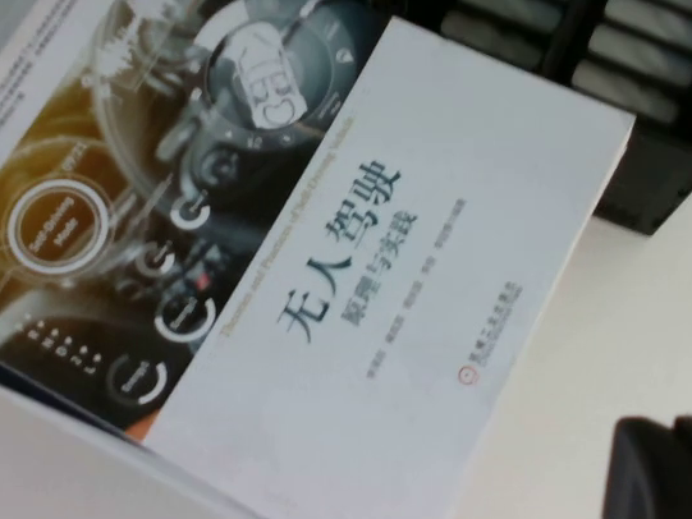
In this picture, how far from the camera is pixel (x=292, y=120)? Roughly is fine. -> About 303 mm
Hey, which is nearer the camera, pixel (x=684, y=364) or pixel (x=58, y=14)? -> Pixel (x=58, y=14)
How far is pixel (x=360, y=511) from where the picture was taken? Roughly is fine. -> About 256 mm
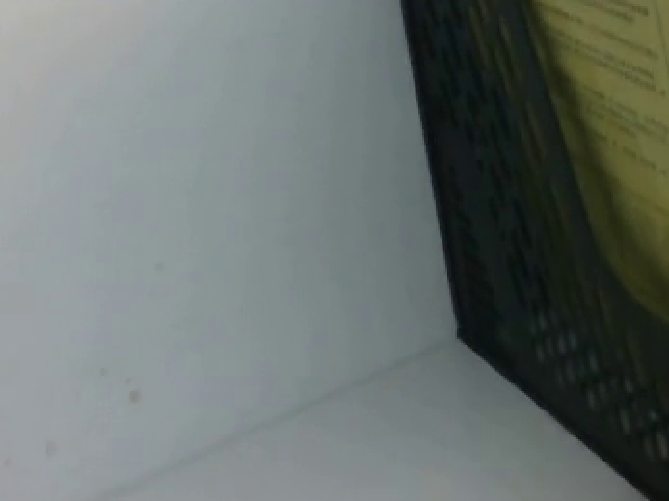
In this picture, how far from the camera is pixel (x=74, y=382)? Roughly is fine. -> About 553 mm
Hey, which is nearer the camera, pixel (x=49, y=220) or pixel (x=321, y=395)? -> Pixel (x=49, y=220)
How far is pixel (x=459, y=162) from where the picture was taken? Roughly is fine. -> About 568 mm
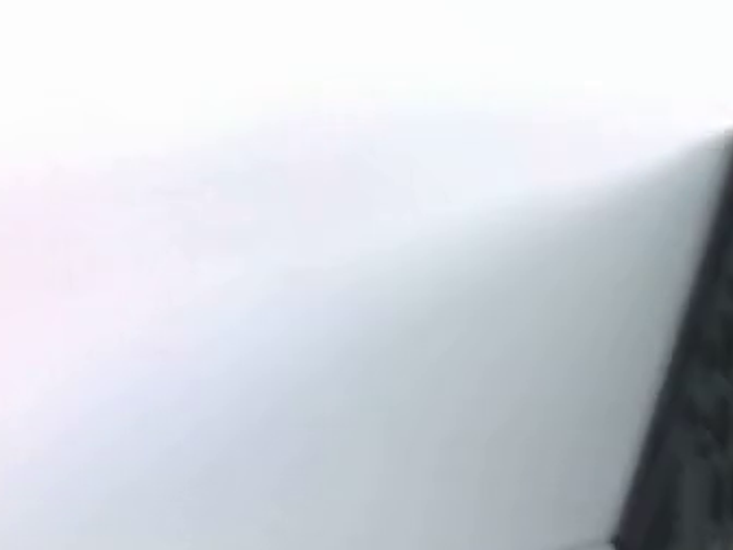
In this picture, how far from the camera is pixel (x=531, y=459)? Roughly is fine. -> About 568 mm
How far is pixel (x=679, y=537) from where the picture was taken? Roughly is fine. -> About 565 mm
